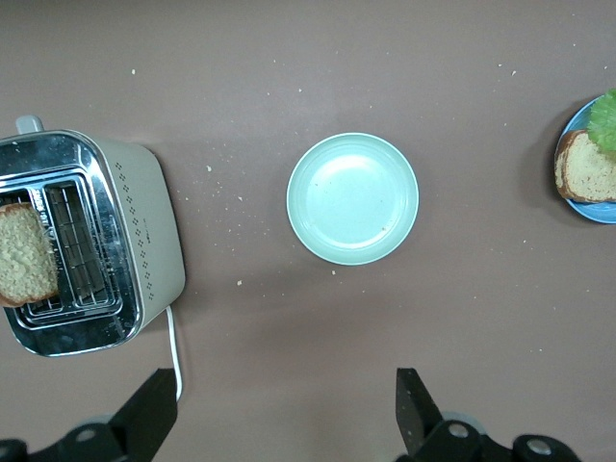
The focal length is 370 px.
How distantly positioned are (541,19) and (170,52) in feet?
1.807

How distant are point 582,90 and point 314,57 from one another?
0.413 meters

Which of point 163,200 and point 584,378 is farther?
point 584,378

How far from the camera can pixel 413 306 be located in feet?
1.995

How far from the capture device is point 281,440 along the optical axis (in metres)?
0.639

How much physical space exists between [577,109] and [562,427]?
21.11 inches

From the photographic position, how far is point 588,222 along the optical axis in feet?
1.948

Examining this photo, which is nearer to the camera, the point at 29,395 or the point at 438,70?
the point at 438,70

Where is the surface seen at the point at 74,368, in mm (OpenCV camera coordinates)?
(-392, 221, 613)

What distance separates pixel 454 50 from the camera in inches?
21.75

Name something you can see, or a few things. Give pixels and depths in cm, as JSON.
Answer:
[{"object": "blue plate", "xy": [594, 210], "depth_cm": 57.2}, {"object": "toaster", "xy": [144, 221], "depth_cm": 45.9}]

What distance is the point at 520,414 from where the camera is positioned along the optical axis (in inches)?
25.19

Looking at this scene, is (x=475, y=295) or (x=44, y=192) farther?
(x=475, y=295)

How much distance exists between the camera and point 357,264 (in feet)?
1.897

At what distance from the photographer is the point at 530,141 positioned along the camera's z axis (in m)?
0.574

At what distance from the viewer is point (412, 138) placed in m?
0.570

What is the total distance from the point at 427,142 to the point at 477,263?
0.210m

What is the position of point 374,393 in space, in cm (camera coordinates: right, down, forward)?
(10.8, 26.8, 62.9)
